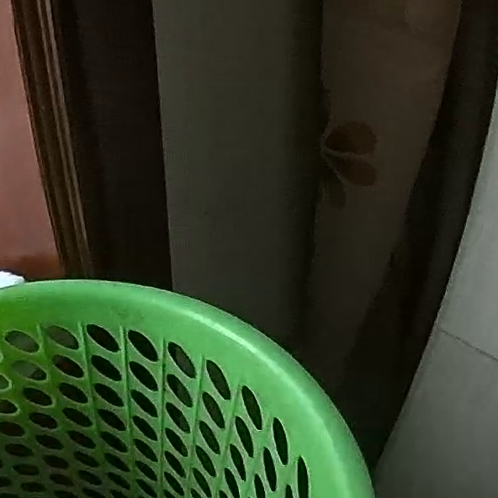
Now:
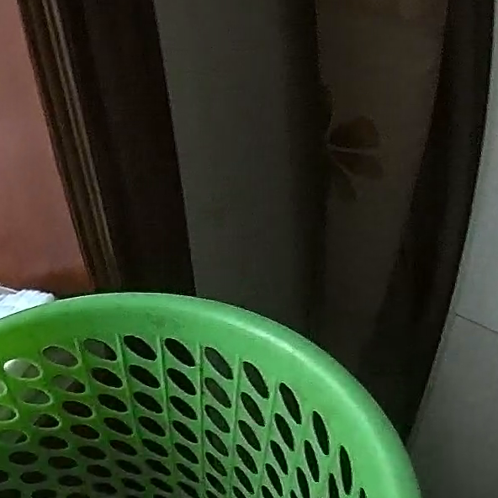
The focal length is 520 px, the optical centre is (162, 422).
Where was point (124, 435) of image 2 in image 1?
[82, 427]
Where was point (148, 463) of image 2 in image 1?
[106, 457]
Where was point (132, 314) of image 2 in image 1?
[96, 302]
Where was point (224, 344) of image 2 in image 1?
[188, 340]
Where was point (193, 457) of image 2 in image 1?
[152, 455]
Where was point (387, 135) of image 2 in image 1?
[385, 143]
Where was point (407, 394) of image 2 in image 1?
[387, 409]
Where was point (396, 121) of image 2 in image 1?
[395, 130]
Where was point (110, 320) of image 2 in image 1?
[74, 307]
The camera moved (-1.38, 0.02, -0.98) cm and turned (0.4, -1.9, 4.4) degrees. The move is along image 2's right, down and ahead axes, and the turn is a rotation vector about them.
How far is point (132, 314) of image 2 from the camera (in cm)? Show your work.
Match in image 1: (96, 302)
Lens distortion: small
With the camera's turn undone = (96, 302) rotated by (-0.4, 1.9, -4.4) degrees = (105, 311)
Parallax in x = 105 − 132 = -27 px
Pixels from centre = 105 − 162 = -57 px
Depth = (focal length × move right − pixels from centre × move ahead) / parallax = (520 × (-1.38) − (-57) × (-0.98)) / (-27) = (-717.6 − 55.86) / (-27) = -773.46 / (-27) = 28.6 cm
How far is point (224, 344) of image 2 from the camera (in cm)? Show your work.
Match in image 1: (188, 340)
Lens distortion: small
With the camera's turn undone = (188, 340) rotated by (-0.4, 1.9, -4.4) degrees = (199, 341)
Parallax in x = 199 − 224 = -25 px
Pixels from centre = 199 − 162 = 37 px
Depth = (focal length × move right − pixels from centre × move ahead) / parallax = (520 × (-1.38) − 37 × (-0.98)) / (-25) = (-717.6 − (-36.26)) / (-25) = -681.34 / (-25) = 27.3 cm
